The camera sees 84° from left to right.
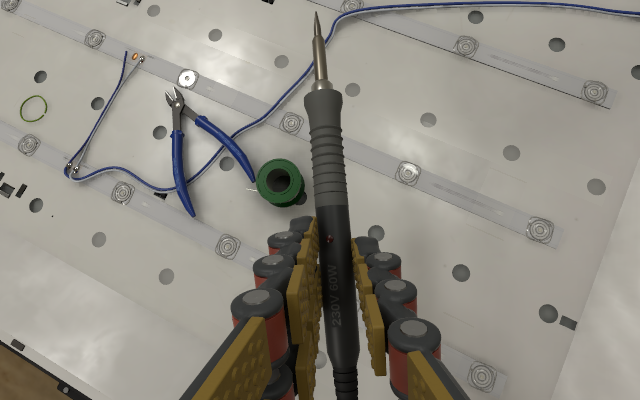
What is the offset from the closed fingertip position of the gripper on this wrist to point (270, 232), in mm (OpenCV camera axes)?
(-49, -6, 128)

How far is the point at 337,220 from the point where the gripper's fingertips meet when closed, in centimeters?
2.6

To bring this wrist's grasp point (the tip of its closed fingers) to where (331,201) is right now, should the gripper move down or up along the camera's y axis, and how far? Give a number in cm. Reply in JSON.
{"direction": "up", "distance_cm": 3.3}

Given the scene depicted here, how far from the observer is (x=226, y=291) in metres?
0.287

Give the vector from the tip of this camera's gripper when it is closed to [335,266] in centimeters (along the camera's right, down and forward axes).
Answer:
(0.0, -0.1, 0.8)

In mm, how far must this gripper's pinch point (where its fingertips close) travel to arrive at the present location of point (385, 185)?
142

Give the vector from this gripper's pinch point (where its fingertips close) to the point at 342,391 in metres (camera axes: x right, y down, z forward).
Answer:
(0.003, 0.057, 0.003)

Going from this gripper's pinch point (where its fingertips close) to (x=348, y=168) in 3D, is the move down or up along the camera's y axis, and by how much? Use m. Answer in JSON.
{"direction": "up", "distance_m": 0.060}

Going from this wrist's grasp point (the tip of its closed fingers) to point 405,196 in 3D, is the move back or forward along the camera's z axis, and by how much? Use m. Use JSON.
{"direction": "forward", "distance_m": 0.123}

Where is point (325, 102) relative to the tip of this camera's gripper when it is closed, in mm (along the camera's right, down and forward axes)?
(-5, -85, 22)

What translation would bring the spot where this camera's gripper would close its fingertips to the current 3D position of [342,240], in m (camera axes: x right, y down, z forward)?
(0.004, -0.013, 0.011)

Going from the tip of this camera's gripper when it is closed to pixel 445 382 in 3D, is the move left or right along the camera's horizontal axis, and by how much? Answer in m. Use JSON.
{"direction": "right", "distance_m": 0.021}

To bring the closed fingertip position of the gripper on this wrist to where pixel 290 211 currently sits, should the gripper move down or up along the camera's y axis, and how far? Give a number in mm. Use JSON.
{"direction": "up", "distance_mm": 24}

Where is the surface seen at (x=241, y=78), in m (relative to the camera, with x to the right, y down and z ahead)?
(-0.071, -0.111, 0.323)

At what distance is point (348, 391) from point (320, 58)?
6.80 inches

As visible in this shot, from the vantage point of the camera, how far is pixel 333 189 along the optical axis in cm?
18.1

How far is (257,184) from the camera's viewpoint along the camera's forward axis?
0.279 metres

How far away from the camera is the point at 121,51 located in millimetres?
339
